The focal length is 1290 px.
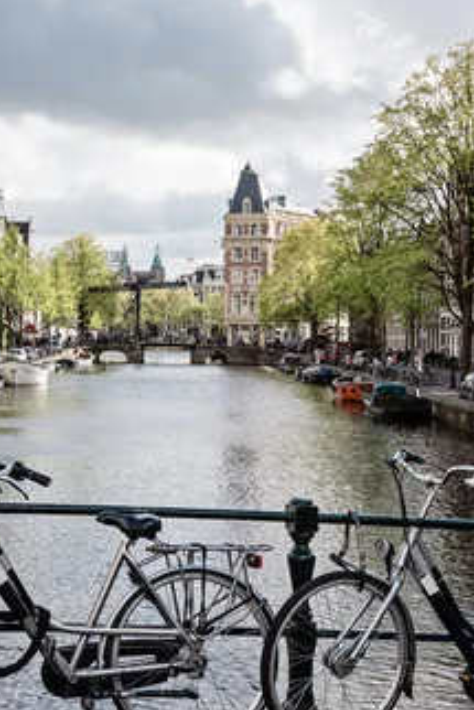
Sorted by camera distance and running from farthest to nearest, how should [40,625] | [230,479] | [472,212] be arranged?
[472,212], [230,479], [40,625]

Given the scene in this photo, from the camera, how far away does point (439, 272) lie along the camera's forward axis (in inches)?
2432

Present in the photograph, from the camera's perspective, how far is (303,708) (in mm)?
6565

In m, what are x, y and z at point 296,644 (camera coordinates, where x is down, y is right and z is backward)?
(1.45, 0.30, -6.56)

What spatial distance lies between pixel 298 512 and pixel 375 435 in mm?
39515

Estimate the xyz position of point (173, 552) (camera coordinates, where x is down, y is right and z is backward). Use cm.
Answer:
(96, -31, -632)

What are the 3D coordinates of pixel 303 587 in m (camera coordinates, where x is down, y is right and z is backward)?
(1.15, 0.33, -6.47)

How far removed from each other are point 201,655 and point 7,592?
3.40 feet

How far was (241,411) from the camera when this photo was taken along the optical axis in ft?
198

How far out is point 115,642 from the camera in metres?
6.55

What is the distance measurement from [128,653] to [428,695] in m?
6.43

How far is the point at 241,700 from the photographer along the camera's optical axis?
6.60m

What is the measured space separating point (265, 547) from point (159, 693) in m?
0.92

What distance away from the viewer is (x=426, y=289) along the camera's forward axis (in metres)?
65.3

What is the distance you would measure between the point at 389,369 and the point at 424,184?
20.0m

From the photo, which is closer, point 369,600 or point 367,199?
point 369,600

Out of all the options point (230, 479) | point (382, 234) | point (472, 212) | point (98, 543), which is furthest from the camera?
point (382, 234)

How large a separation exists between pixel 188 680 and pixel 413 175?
173 ft

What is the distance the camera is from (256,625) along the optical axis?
6621mm

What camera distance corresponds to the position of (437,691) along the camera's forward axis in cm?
1251

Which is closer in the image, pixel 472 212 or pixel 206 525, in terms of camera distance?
pixel 206 525

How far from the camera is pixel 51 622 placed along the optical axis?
6543 millimetres

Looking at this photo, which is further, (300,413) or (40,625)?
(300,413)
